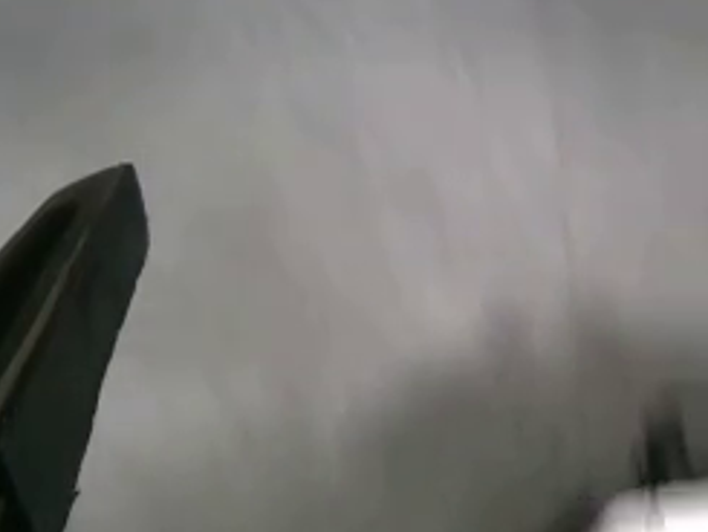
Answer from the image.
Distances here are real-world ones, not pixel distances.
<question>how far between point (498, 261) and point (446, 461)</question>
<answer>The vector from point (498, 261) to point (446, 461) has a length of 0.163 m.</answer>
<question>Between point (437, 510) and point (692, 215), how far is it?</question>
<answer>The distance from point (692, 215) to point (437, 510) is 0.315 m.</answer>
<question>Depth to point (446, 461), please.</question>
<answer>The z-distance from the camera to point (446, 461) is 0.742 m.</answer>
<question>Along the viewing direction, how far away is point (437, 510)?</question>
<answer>In camera coordinates, point (437, 510) has a depth of 0.737 m.</answer>
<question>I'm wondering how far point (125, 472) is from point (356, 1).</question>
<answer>Point (356, 1) and point (125, 472) are 0.424 m apart.</answer>
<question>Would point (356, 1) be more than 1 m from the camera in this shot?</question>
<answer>Nope</answer>
